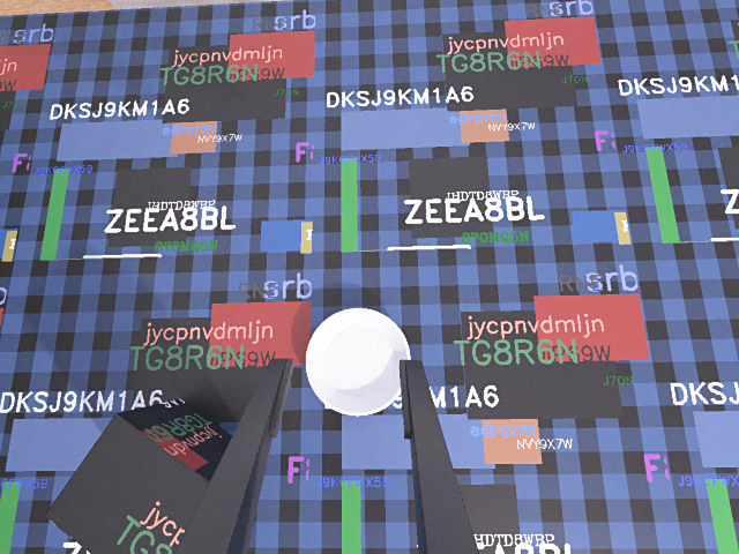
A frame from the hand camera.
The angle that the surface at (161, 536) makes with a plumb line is 90 degrees.
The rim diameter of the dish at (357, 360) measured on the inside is 6 cm.
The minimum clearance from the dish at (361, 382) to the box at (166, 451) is 5 cm.
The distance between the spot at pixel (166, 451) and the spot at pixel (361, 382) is 11 cm.
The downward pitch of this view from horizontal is 78 degrees.
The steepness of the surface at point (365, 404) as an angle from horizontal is 43 degrees.
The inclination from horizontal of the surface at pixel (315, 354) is 43 degrees.
